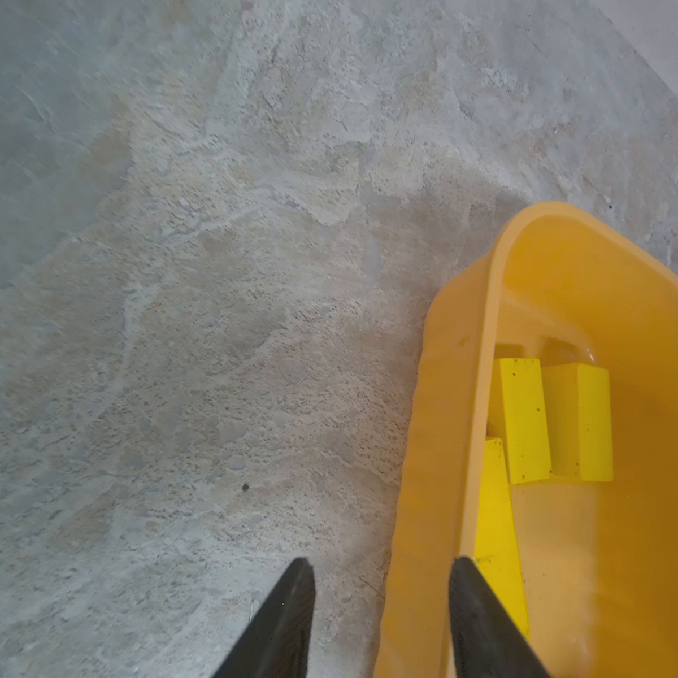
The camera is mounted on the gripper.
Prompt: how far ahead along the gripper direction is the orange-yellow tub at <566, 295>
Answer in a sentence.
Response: Ignoring sideways offset, the orange-yellow tub at <566, 295> is ahead of the fingertips along the gripper's pointing direction by 6.4 in.

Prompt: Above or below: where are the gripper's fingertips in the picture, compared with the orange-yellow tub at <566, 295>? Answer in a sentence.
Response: The gripper's fingertips appear below the orange-yellow tub at <566, 295> in the picture.

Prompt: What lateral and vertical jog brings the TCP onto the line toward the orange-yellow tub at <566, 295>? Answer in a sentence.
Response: Depth aside, aligning with the orange-yellow tub at <566, 295> needs a move of 4.4 in to the right and 0.5 in up.

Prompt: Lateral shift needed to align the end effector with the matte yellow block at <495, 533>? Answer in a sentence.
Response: To line the gripper up with the matte yellow block at <495, 533>, it needs to move 2.1 in to the right.

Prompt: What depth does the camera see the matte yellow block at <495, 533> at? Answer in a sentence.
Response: The estimated depth of the matte yellow block at <495, 533> from the camera is 7.1 in.

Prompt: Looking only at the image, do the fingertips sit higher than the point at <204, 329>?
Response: No.

